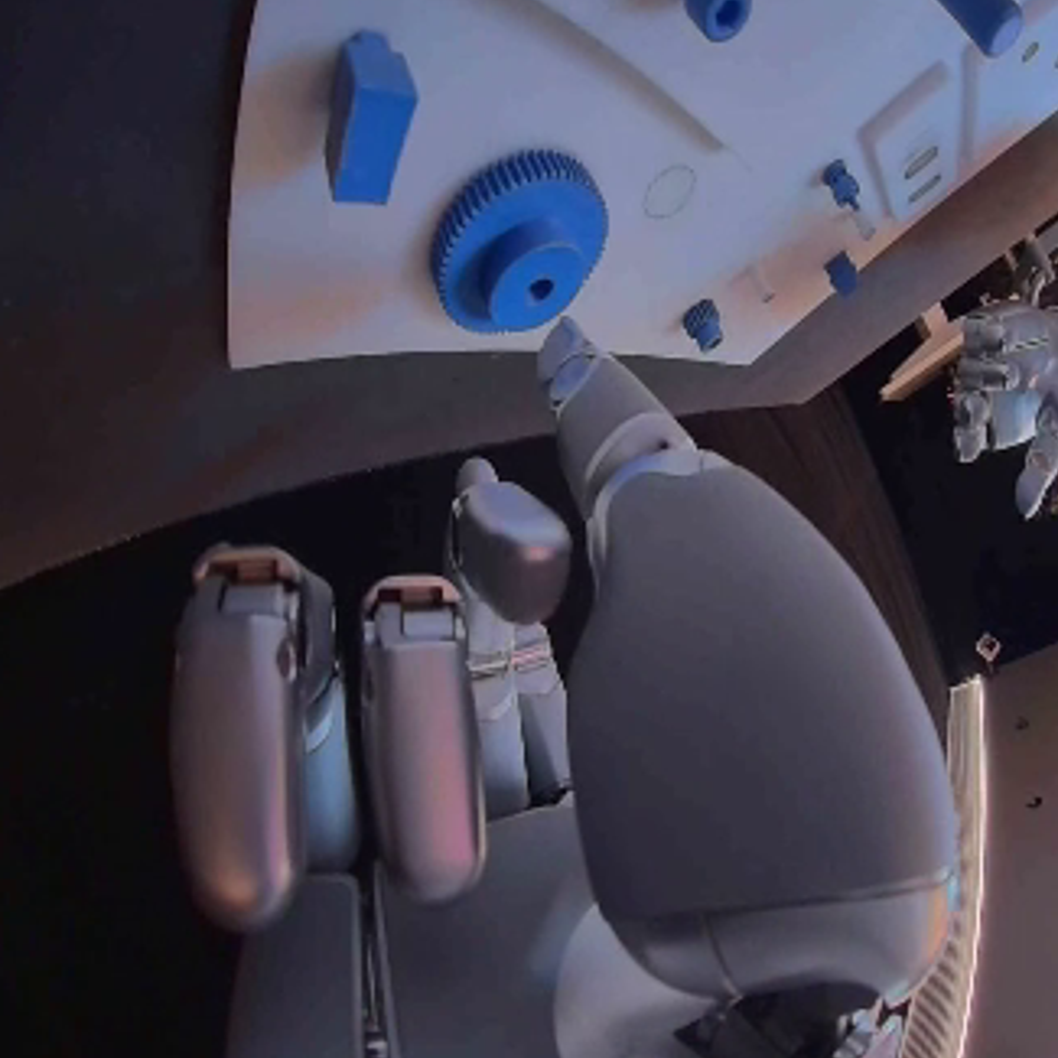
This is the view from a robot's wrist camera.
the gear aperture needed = 5.7 cm
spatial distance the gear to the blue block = 6.3 cm
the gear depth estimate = 11.7 cm
